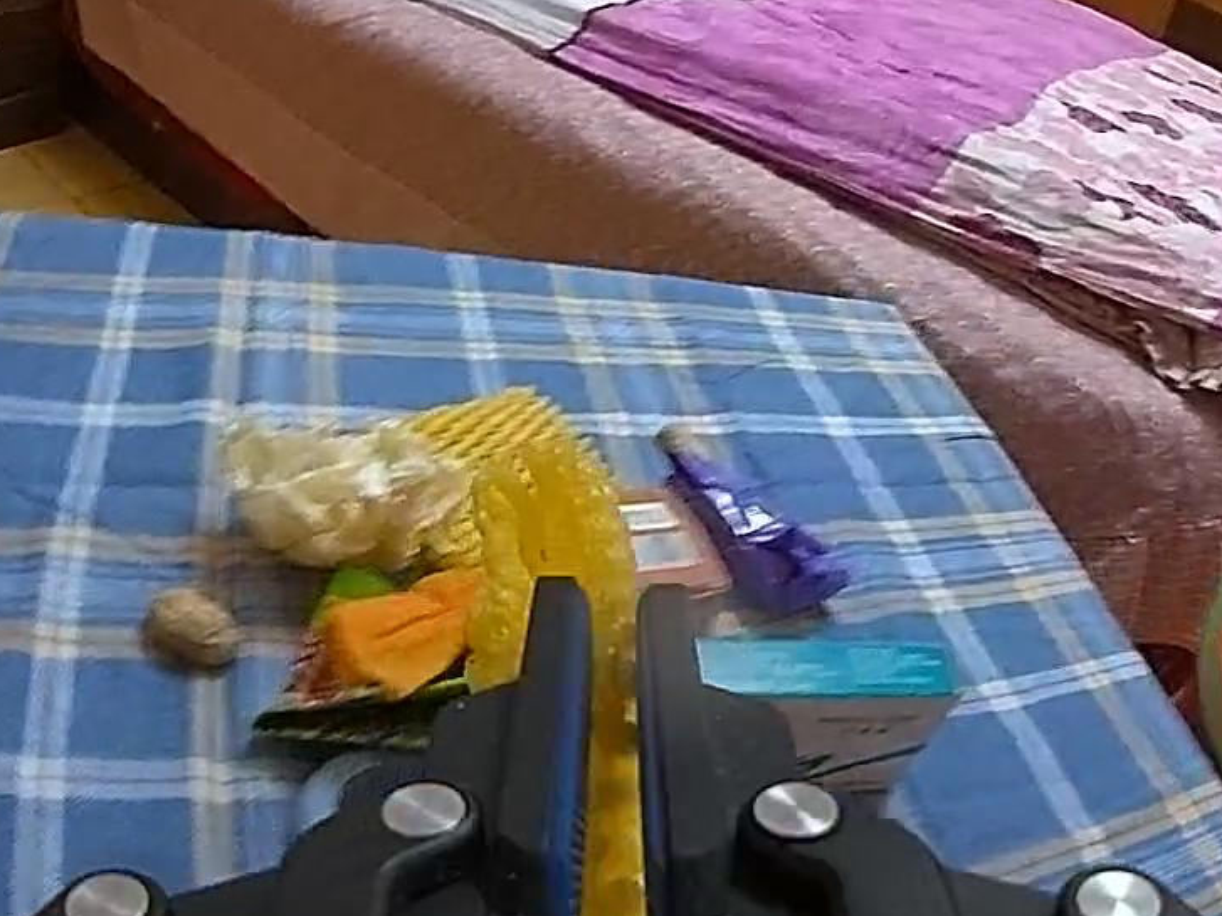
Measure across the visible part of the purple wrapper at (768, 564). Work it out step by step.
Actual size: about 7.1 cm
Endpoints: (667, 483), (823, 608)
Size in the image = sqrt((823 - 667)^2 + (608 - 483)^2) = 200 px
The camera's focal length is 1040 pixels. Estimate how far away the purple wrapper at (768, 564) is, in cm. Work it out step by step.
Depth = focal length * actual size / size in the image = 1040 * 7.1 / 200 = 36.9 cm
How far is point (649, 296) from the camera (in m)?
0.506
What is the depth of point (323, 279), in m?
0.446
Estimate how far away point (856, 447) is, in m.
0.442
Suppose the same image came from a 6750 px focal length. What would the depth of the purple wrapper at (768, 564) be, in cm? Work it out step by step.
Depth = focal length * actual size / size in the image = 6750 * 7.1 / 200 = 239.6 cm
